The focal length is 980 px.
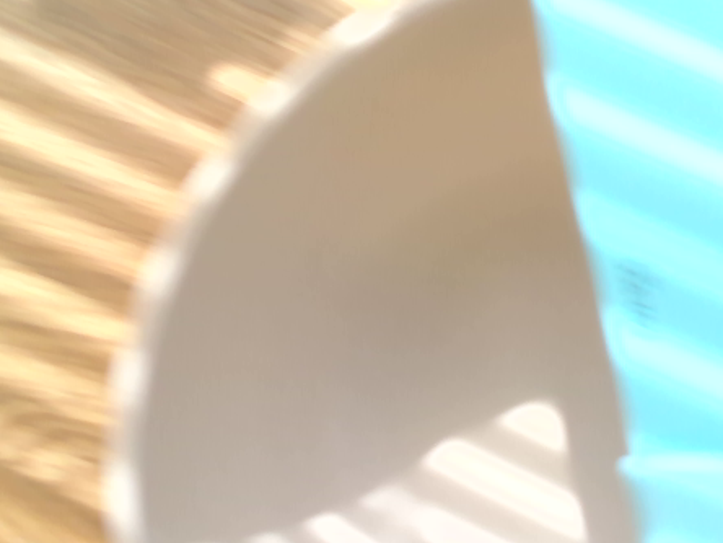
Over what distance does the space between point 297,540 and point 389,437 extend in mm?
36

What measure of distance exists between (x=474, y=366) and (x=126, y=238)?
0.326 ft

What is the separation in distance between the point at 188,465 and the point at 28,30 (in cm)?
13.8

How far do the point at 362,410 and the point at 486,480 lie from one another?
0.040 m

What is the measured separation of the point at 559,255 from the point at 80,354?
0.129 metres

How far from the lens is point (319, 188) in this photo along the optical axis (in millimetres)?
207

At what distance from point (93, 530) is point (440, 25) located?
16.0cm

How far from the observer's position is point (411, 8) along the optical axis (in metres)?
0.181

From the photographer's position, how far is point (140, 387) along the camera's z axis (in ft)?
0.596

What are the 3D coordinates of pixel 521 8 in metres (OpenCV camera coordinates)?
(0.032, -0.052, 0.192)

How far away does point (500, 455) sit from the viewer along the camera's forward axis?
0.257m

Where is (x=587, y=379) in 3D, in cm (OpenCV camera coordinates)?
(5.9, 2.8, 25.8)

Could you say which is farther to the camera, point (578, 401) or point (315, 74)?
point (578, 401)

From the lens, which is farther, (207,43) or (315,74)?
(207,43)

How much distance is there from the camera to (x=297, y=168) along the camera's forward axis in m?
0.196

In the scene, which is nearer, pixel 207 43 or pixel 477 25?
pixel 477 25

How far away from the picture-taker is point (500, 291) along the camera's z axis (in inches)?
10.10

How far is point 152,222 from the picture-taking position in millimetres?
269

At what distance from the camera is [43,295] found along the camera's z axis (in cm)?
26.7

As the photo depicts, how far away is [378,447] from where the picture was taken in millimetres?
248

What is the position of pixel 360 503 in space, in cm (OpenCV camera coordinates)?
(0.0, 5.6, 24.3)
